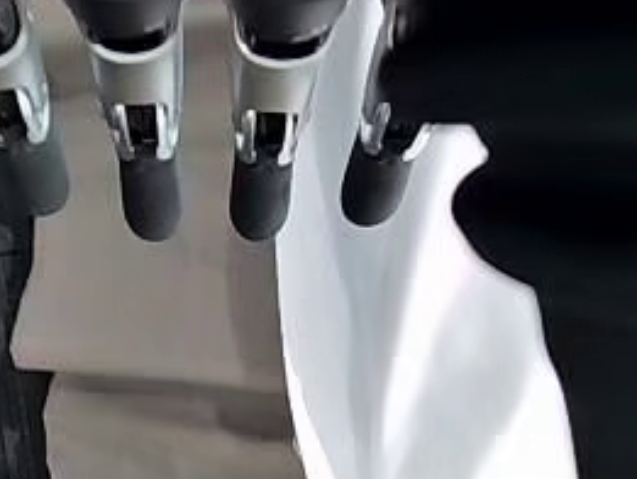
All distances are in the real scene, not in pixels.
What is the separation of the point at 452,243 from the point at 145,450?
0.761 ft

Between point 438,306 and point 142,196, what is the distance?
0.168 meters

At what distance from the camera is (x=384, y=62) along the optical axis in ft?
0.254

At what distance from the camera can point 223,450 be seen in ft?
1.311

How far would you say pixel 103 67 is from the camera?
13.2 centimetres

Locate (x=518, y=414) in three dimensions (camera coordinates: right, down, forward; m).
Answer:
(0.076, 0.068, 0.301)

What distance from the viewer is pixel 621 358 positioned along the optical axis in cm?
6.9

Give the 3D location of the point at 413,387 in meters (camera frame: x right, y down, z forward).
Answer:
(0.037, 0.058, 0.301)

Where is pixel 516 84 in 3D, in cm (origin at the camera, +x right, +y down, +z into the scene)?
(1.5, -1.1, 6.4)

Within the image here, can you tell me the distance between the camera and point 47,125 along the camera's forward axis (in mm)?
138

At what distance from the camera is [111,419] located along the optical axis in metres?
0.443

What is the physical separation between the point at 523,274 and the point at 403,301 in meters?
0.234

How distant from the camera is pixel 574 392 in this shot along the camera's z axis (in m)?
0.076

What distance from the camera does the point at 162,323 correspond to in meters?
0.389

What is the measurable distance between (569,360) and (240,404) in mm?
323

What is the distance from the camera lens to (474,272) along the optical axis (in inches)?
12.12
